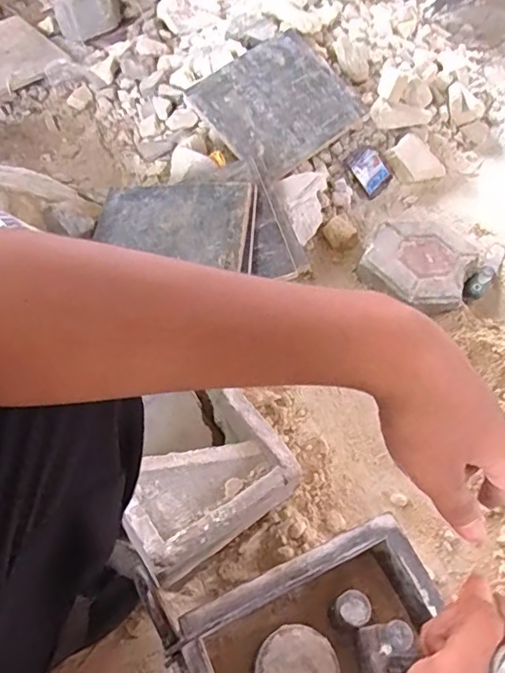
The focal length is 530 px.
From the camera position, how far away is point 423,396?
0.244 m

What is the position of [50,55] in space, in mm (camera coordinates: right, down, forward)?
(-451, -626, 1172)

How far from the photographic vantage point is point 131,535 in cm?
54.2

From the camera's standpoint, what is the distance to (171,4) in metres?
1.266

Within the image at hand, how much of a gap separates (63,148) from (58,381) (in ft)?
3.137

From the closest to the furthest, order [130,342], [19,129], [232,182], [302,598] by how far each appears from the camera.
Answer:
[130,342], [302,598], [232,182], [19,129]

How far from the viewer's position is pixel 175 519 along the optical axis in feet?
1.920

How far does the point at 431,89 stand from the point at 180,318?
44.03 inches

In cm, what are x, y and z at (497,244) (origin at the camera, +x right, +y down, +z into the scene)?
(45.6, -17.2, 97.8)

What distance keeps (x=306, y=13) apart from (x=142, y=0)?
1.403 feet

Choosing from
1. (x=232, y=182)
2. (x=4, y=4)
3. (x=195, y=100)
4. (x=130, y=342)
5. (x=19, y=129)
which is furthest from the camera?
(x=4, y=4)

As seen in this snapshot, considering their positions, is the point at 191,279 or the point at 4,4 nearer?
the point at 191,279

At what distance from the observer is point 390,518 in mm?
556

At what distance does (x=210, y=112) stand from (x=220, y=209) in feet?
0.807

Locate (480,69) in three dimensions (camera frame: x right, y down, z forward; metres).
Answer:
(0.557, -0.653, 1.286)

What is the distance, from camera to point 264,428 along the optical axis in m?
0.625

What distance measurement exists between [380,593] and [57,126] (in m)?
1.047

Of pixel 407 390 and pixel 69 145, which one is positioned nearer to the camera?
pixel 407 390

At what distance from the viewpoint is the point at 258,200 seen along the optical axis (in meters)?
0.837

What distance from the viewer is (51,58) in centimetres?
116.7

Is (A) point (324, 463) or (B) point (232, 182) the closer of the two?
(A) point (324, 463)

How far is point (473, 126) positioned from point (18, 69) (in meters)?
1.004

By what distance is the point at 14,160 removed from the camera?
3.293ft
